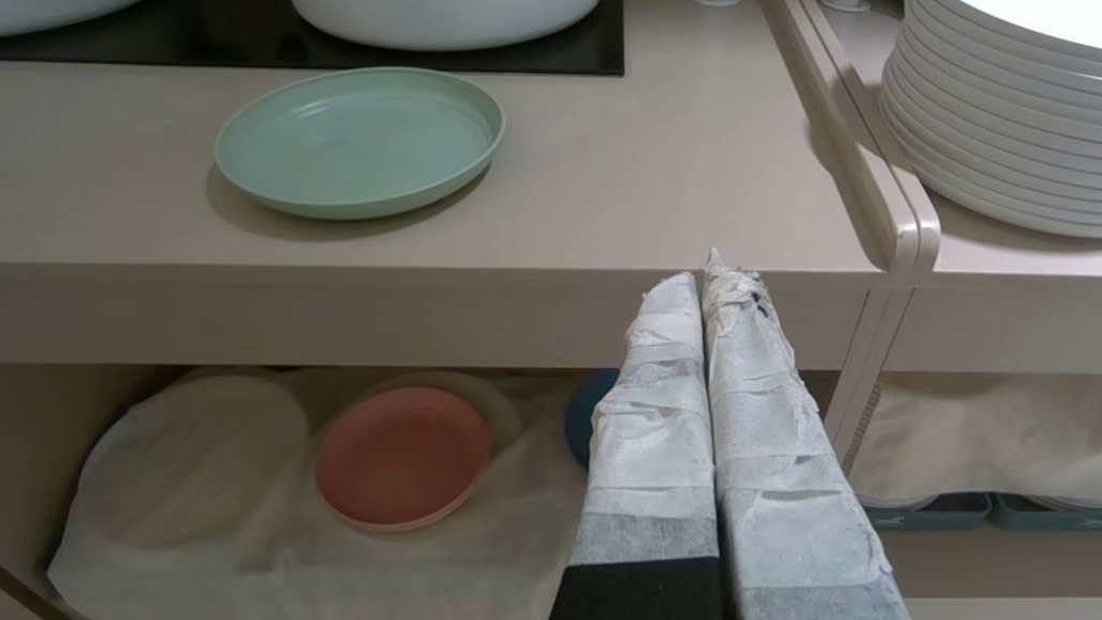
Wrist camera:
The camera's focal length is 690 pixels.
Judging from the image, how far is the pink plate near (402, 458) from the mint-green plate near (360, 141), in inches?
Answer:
16 inches
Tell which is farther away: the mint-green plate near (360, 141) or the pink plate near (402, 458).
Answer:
the pink plate
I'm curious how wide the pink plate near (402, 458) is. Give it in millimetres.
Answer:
196 millimetres
